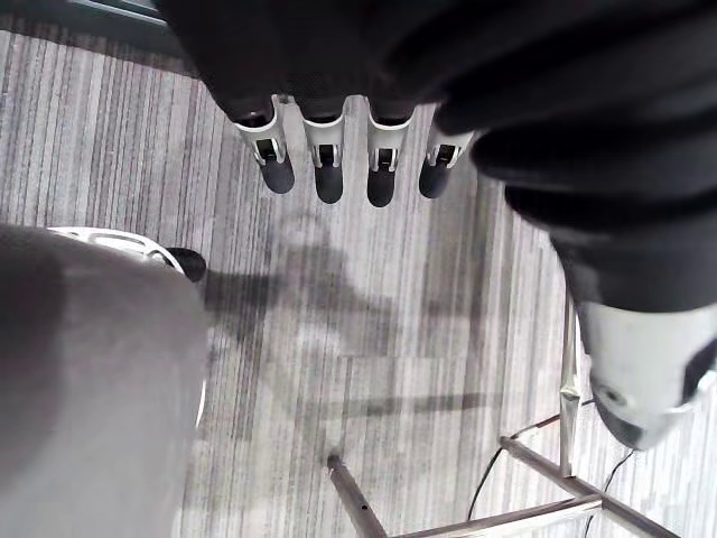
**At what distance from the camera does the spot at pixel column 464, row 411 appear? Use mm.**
742 millimetres.

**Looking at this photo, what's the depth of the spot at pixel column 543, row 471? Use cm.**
66.1 centimetres.

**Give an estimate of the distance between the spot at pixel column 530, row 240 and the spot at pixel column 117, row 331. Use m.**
0.834 metres.

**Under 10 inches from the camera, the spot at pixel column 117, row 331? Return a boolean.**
True

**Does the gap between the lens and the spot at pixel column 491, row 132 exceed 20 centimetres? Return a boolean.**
False

